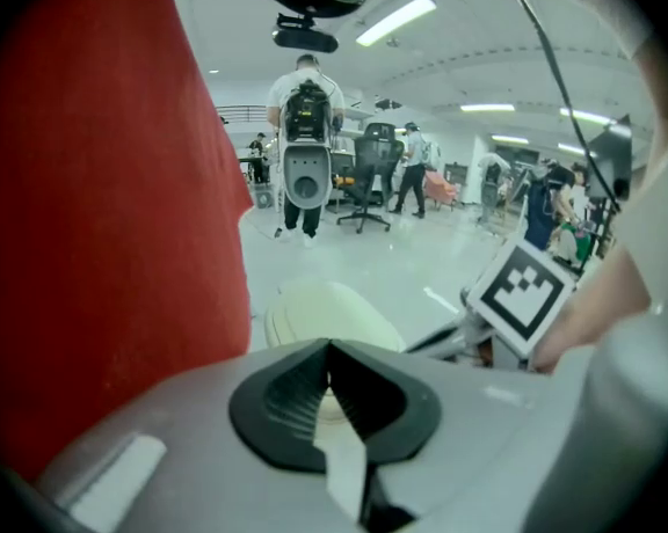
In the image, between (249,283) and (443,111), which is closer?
(249,283)

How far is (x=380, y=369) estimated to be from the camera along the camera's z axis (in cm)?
7.5

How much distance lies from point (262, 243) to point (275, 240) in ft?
0.478

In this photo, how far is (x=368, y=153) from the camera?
151.6cm

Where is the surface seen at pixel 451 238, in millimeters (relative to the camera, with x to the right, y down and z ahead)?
(1573, -355, 2077)

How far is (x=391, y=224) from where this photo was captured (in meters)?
2.408

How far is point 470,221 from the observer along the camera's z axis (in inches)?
114.09

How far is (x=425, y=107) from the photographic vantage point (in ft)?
11.817

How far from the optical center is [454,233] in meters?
2.258

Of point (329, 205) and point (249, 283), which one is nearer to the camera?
point (249, 283)

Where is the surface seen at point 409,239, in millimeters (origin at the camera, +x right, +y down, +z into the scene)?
(896, -311, 1954)

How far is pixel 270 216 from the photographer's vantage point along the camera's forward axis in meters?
2.546

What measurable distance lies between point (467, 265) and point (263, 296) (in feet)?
5.897

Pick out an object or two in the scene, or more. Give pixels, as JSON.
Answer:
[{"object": "bin", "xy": [326, 313]}]

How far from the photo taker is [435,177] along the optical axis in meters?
3.537

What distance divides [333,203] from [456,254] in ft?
6.952

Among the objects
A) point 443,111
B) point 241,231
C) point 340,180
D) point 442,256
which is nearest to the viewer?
point 442,256

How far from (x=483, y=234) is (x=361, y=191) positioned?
7.121ft
